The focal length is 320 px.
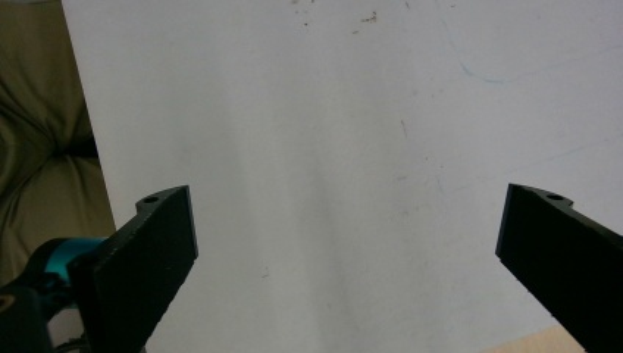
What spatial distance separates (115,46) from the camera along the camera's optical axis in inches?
10.18

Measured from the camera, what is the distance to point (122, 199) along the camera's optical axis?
0.805 feet

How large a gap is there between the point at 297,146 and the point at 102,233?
0.27 m

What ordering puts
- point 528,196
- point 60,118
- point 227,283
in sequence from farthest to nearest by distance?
point 60,118 → point 227,283 → point 528,196

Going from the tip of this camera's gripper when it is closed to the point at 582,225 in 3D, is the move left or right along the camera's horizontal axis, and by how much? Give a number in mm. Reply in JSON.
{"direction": "right", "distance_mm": 51}

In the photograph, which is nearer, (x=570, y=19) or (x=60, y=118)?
(x=570, y=19)

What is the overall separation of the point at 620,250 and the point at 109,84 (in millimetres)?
307

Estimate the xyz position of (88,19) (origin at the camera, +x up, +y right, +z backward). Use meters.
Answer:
(0.128, -0.182, -0.260)

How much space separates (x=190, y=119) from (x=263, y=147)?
2.47 inches

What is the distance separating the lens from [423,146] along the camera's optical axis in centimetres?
25.7

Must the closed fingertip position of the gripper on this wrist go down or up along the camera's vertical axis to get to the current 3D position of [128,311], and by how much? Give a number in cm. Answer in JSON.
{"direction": "down", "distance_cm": 2.2}

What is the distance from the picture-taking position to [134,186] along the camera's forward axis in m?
0.25

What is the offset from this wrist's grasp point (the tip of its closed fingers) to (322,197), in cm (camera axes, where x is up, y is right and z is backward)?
(-1.0, 0.0, -13.8)

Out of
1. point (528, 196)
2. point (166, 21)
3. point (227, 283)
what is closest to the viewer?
point (528, 196)

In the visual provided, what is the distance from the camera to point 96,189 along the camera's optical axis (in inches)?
15.33

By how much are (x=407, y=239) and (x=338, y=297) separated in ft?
0.23

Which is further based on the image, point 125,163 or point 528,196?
point 125,163

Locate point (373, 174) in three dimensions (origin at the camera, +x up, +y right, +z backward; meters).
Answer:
(0.001, 0.050, -0.253)

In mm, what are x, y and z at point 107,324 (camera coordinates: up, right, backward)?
(-28, -38, -60)

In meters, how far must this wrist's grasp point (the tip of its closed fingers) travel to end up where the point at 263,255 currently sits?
0.15

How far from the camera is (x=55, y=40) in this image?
1.270 ft

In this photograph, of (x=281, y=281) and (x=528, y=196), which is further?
(x=281, y=281)

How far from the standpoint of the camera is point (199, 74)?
0.845ft

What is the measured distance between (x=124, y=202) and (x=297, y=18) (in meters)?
0.20

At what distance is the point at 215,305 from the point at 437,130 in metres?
0.22

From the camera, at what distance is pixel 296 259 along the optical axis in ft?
0.80

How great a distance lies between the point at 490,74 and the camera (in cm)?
26.4
